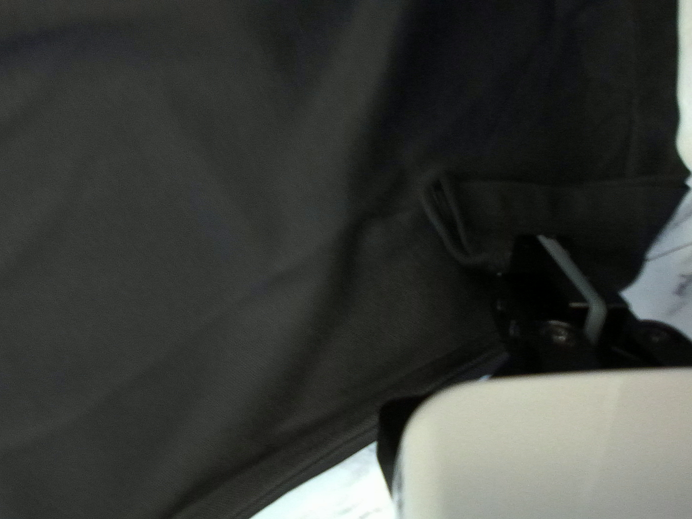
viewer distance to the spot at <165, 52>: 18 centimeters
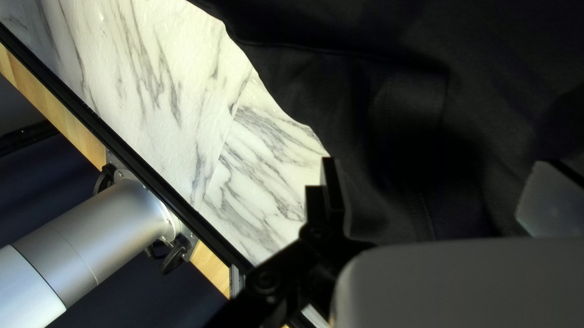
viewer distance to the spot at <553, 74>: 14 centimeters
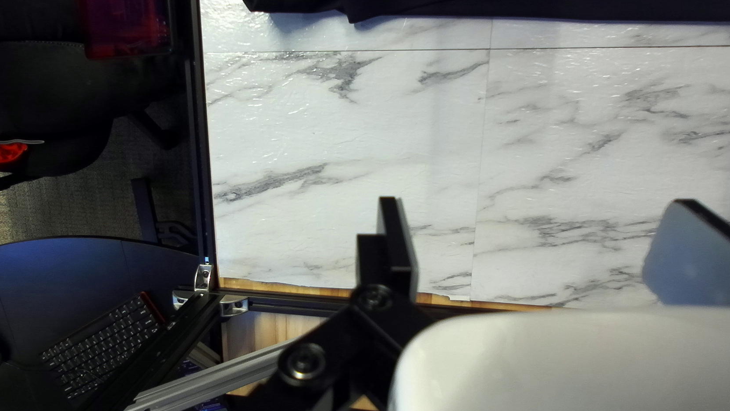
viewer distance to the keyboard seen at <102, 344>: 83 centimeters
